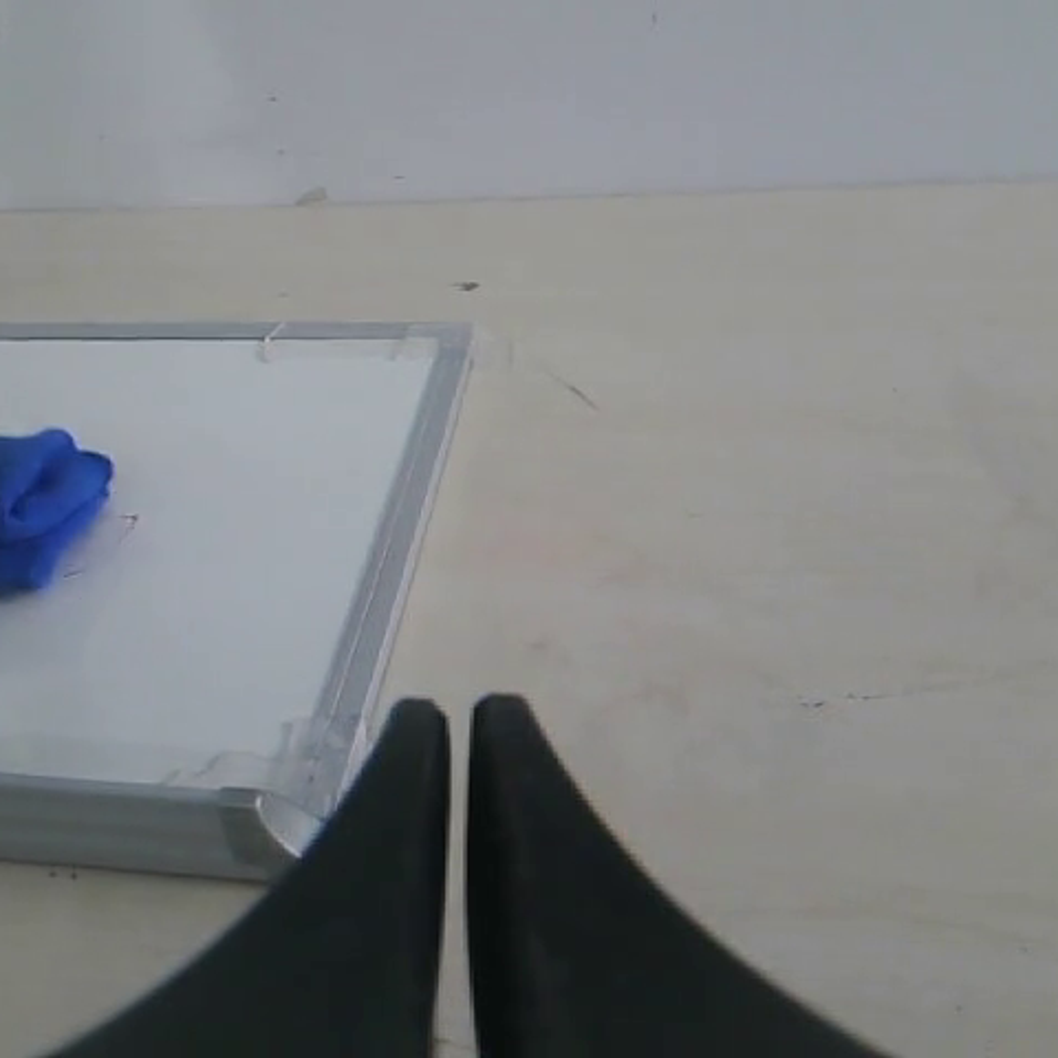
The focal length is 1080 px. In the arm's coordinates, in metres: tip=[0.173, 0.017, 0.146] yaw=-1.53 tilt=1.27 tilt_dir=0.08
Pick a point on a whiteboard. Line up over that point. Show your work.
Whiteboard: pixel (252, 574)
Going straight down, the gripper lands: below the image
Offset right in the image ≈ -0.090 m
Offset up in the image ≈ 0.207 m
Image right, in the arm's axes = (cos(yaw), sin(yaw)) = (cos(-1.53), sin(-1.53)) = (0.041, -0.999)
Image up, in the arm's axes = (-sin(yaw), cos(yaw)) = (0.999, 0.041)
Move = offset right × image right + offset up × image up = -0.090 × (0.041, -0.999) + 0.207 × (0.999, 0.041) = (0.203, 0.098) m
New position = tip + move = (0.173, 0.017) + (0.203, 0.098) = (0.376, 0.115) m
Distance to move = √(0.203² + 0.098²) = 0.225 m
Lined up to begin with (within 0.02 m)? 0.225 ≥ 0.02, so no
